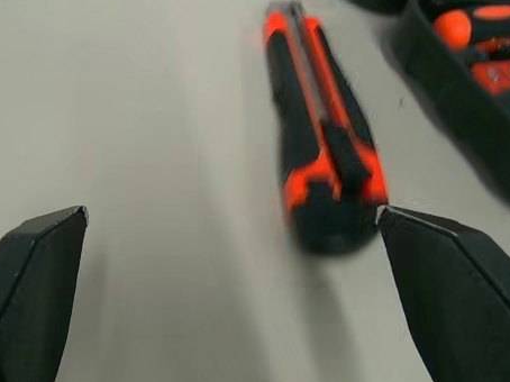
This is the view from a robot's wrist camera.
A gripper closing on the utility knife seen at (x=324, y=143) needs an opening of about 32 millimeters.
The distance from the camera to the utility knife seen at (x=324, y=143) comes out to 153 millimeters.
